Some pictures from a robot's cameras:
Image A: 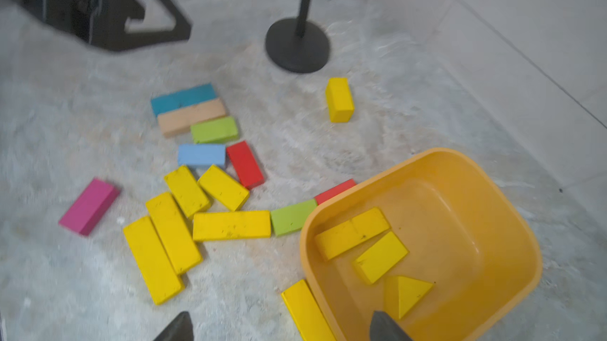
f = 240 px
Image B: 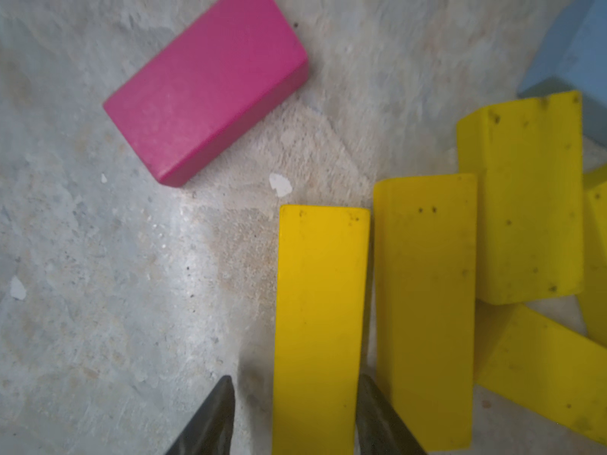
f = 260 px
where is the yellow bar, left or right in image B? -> Right.
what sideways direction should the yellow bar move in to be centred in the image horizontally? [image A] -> Right.
